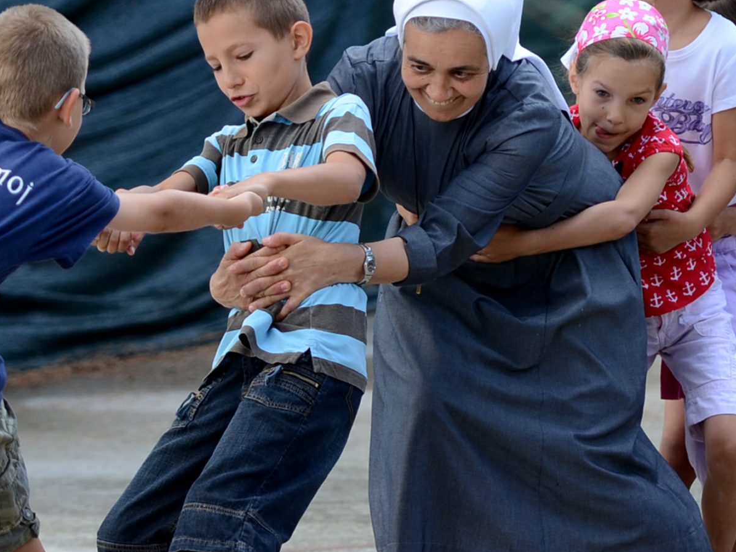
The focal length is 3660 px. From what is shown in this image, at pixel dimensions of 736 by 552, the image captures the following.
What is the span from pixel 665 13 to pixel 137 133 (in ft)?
25.8

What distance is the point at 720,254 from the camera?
744 cm

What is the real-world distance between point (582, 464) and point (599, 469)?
4 centimetres

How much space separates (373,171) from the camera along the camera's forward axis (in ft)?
20.6

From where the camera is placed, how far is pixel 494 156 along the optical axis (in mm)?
6417

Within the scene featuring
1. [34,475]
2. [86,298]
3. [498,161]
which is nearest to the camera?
[498,161]

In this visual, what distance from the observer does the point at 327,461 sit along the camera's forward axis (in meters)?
6.49

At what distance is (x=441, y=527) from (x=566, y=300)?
0.48 m

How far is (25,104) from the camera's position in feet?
20.1

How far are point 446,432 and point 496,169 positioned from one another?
52cm

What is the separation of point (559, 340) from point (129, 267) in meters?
8.70

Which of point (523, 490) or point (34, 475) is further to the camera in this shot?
point (34, 475)

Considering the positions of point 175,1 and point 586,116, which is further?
point 175,1

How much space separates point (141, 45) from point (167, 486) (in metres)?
8.83

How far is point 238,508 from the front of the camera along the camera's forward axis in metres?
6.19

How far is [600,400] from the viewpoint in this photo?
21.8ft

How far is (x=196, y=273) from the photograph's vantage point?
15.5 metres

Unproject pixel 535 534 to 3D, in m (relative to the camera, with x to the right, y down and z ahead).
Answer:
(0.30, 0.46, 6.53)

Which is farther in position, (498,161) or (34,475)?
(34,475)

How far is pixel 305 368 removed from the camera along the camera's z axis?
639cm

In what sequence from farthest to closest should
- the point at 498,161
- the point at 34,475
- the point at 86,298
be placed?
1. the point at 86,298
2. the point at 34,475
3. the point at 498,161

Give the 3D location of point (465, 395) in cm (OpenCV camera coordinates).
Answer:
(18, 22, 662)

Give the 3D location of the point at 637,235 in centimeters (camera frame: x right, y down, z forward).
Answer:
(52, -8, 699)
